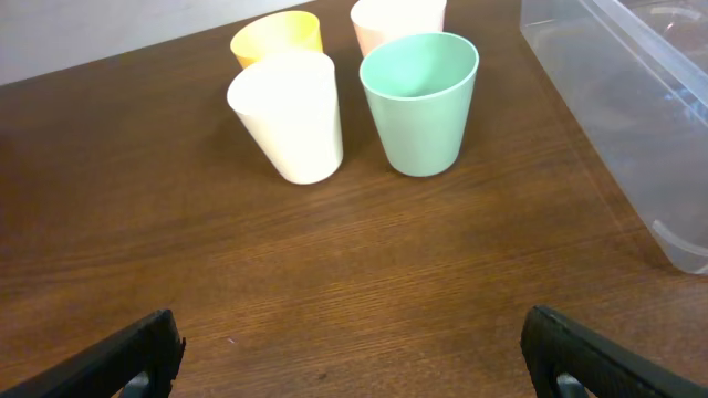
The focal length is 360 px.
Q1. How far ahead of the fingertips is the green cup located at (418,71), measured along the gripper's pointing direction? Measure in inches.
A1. 8.5 in

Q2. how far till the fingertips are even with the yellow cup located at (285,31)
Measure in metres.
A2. 0.291 m

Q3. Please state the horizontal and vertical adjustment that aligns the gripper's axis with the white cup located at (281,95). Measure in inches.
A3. 2.3 in left / 0.9 in up

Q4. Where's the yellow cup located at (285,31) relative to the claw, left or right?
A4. left

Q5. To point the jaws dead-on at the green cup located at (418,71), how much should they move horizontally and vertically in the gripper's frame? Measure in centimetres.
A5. 4.8 cm right / 4.0 cm up

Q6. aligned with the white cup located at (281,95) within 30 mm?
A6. no

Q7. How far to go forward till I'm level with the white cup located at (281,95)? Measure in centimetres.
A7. 21.9 cm

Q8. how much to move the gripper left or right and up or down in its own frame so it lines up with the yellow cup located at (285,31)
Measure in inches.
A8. 2.5 in left / 2.6 in up

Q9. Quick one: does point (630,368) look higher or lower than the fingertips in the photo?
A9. lower

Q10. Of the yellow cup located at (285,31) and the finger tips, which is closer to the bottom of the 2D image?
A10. the finger tips

